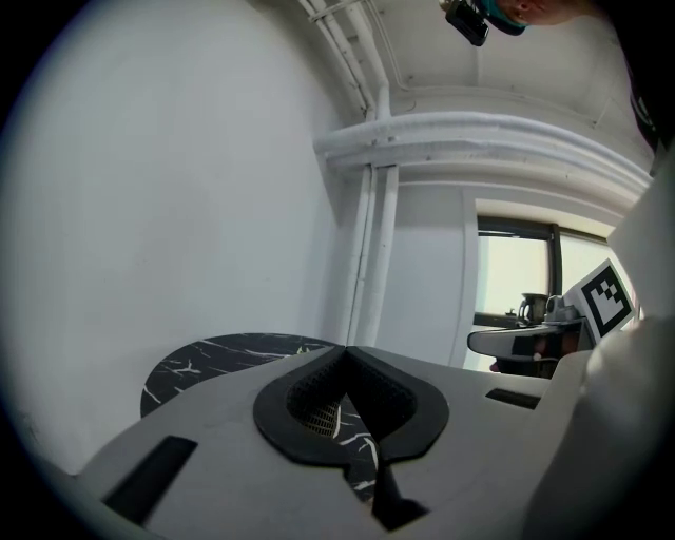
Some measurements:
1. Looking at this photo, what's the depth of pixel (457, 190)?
About 101.0 centimeters.
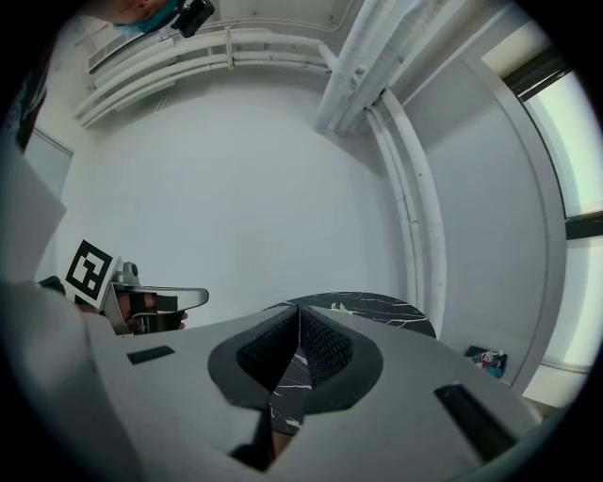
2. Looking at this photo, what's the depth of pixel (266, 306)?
About 81.6 centimeters.
